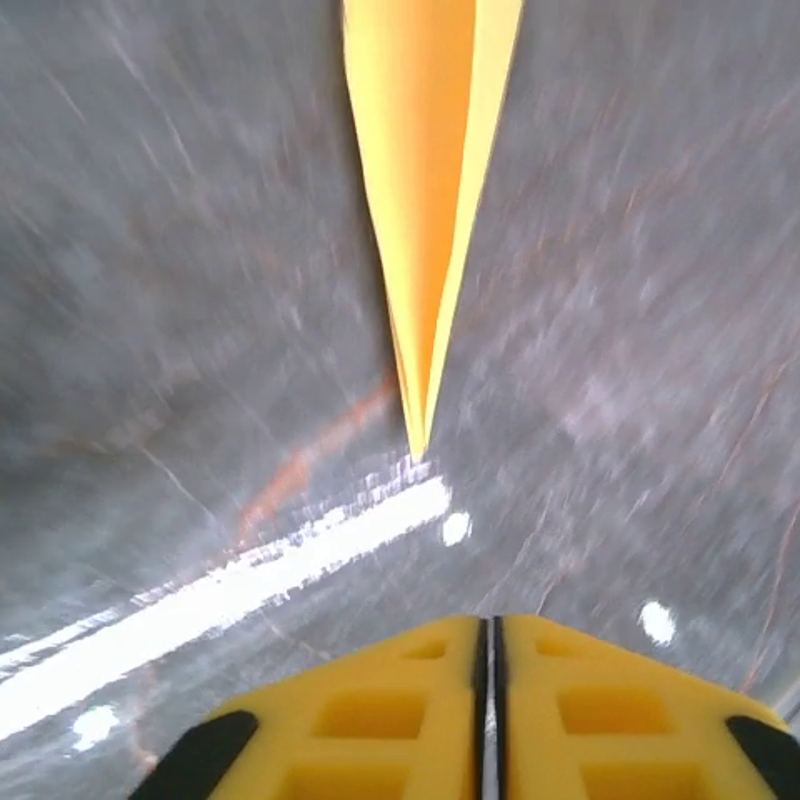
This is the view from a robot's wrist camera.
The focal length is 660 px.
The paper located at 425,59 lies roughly 4.7 inches from the fingertips.
